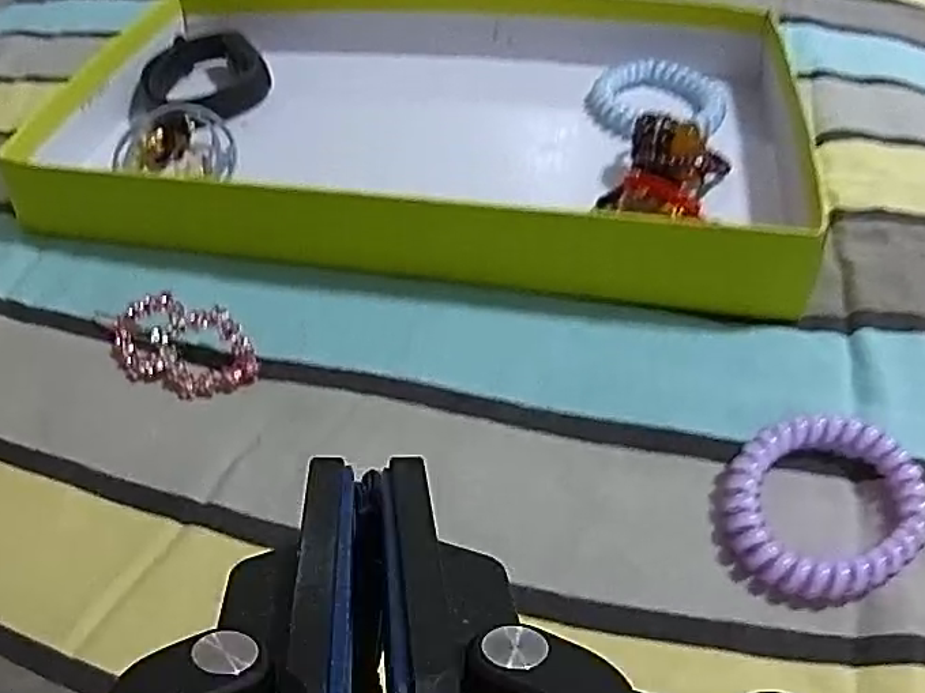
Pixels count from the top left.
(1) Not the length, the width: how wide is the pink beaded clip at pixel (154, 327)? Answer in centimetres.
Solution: 2.5 centimetres
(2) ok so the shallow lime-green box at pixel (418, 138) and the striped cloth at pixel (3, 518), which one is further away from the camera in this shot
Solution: the shallow lime-green box
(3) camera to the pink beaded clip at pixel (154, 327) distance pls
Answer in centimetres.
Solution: 24.6 centimetres
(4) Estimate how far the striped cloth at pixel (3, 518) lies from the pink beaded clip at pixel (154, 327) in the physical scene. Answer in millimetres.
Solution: 73 millimetres
